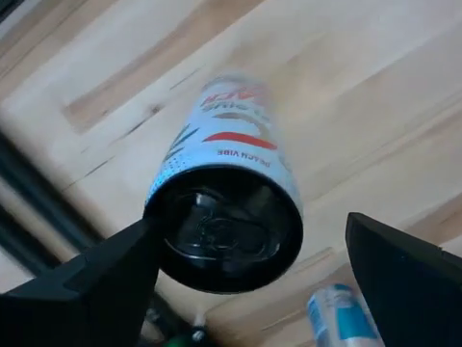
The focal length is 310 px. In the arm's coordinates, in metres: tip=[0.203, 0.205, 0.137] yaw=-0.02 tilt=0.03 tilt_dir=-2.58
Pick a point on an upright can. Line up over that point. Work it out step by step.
Upright can: pixel (223, 208)
Spot straight below the gripper: (254, 230)
Gap right in the picture ≈ -0.010 m
Gap up in the picture ≈ 0.010 m
Picture right, in the arm's axes = (cos(yaw), sin(yaw)) = (cos(-0.02), sin(-0.02)) = (1.000, -0.020)
Picture up, in the arm's axes = (-sin(yaw), cos(yaw)) = (0.020, 1.000)
Move = gap right × picture right + gap up × picture up = -0.010 × (1.000, -0.020) + 0.010 × (0.020, 1.000) = (-0.010, 0.010) m
Goal = tip + move = (0.203, 0.205) + (-0.010, 0.010) = (0.193, 0.215) m
Distance to move = √((-0.010)² + 0.010²) = 0.014 m
Lined up before the move (within 0.02 m)? 0.014 < 0.02, so yes
